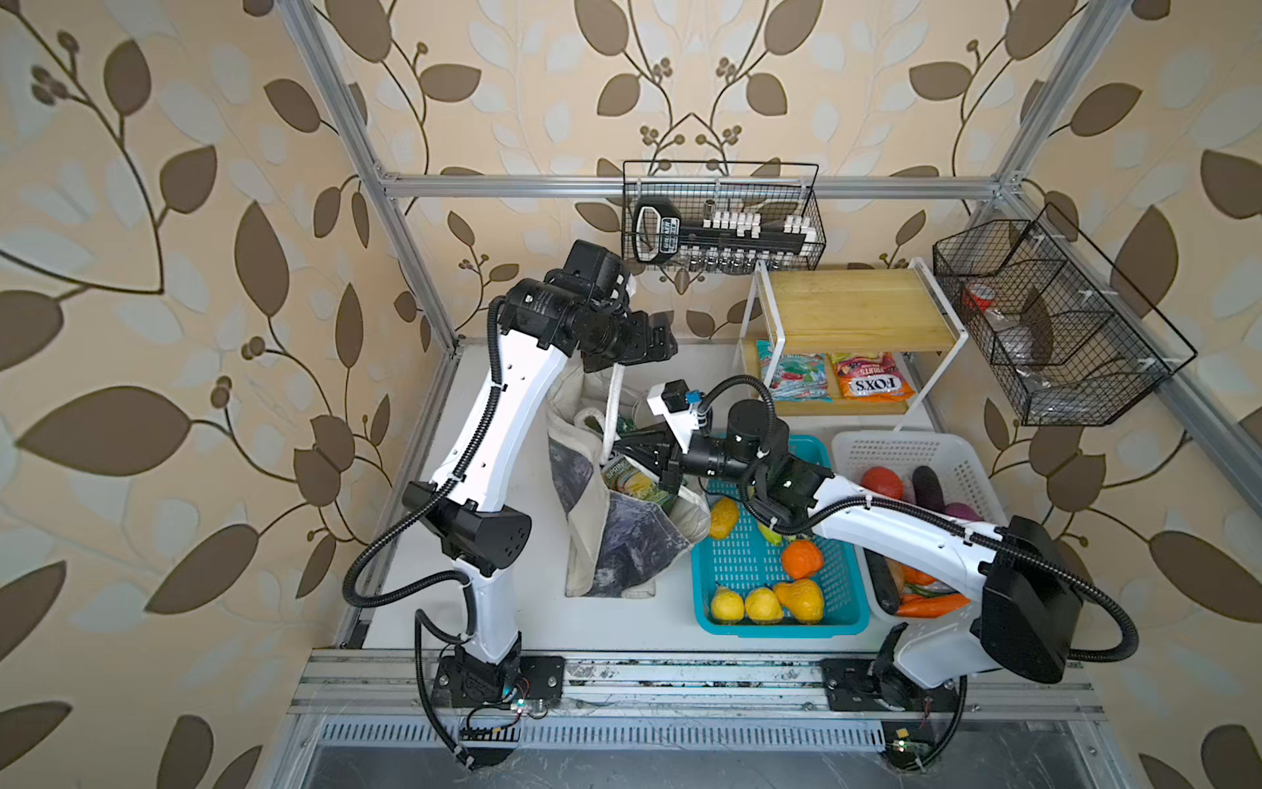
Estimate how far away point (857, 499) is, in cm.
54.2
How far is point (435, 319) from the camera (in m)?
1.194
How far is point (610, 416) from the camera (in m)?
0.651
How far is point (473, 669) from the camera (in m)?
0.649
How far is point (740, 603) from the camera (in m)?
0.797
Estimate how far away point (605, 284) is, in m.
0.572
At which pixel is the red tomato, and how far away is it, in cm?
(882, 477), 93.6 cm
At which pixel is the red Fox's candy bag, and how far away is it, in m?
(862, 375), 0.914 m
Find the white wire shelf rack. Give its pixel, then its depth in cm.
(821, 336), 77.6 cm
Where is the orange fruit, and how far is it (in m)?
(802, 559), 0.821 m
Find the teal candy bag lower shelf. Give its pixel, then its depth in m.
(796, 378), 0.910 m
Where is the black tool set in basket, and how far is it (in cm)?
(725, 242), 85.2 cm
